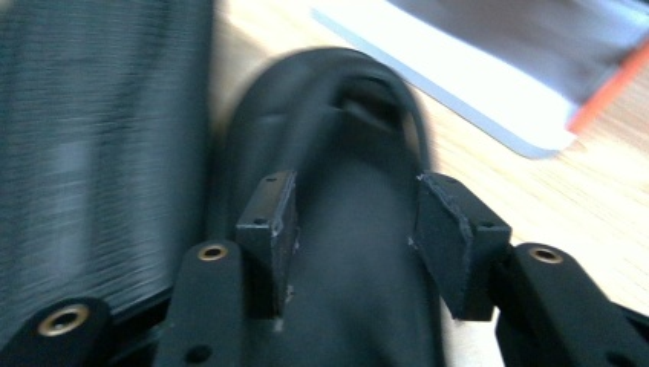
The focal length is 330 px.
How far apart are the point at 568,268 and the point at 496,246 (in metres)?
0.013

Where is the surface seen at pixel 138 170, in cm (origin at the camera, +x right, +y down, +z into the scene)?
(-8.3, -0.6, 14.8)

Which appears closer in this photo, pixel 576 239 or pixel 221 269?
pixel 221 269

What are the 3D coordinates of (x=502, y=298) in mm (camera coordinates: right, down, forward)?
(36, 24, 67)

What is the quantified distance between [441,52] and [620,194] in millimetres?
157

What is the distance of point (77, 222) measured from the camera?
13.6 centimetres

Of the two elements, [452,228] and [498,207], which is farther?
[498,207]

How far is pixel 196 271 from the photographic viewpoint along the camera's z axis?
62 millimetres

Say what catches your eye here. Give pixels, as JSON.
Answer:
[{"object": "strap", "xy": [368, 95]}]

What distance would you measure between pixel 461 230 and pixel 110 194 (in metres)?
0.141

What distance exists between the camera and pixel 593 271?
0.184 m

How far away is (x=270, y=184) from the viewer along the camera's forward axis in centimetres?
9.3

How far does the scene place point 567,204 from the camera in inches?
8.16

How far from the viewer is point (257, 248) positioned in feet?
0.237

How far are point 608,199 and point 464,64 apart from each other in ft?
0.441

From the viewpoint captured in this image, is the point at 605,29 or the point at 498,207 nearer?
the point at 498,207

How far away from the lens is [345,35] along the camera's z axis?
0.280 meters

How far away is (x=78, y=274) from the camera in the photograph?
12.4 centimetres
